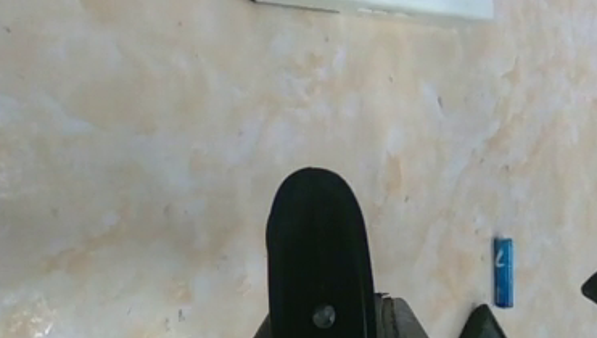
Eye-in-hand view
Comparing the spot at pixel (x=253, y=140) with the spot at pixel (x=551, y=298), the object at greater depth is the spot at pixel (x=551, y=298).
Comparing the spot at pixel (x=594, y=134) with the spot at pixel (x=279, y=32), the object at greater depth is the spot at pixel (x=594, y=134).
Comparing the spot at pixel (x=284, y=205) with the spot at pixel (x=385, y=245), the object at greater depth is the spot at pixel (x=385, y=245).
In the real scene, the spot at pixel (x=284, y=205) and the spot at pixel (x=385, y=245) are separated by 24.9 centimetres, point to point.
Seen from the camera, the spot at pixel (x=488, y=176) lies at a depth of 41.5 centimetres.
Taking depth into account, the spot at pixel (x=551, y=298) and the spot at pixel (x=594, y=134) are 14.1 centimetres apart.
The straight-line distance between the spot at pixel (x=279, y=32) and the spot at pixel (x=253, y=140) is 4.7 centimetres.
